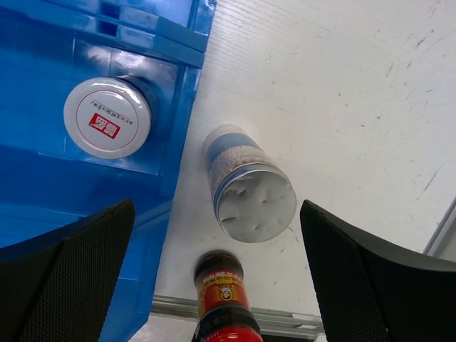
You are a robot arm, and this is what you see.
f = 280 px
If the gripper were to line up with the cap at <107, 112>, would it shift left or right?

Left.

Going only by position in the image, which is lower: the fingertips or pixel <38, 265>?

Pixel <38, 265>.

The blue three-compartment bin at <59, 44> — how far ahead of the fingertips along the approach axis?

18.4cm.

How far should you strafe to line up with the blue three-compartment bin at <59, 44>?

Left: 15.8cm.

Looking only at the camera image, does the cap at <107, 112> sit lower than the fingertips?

No.

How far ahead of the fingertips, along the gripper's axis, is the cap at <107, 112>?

8.3cm.

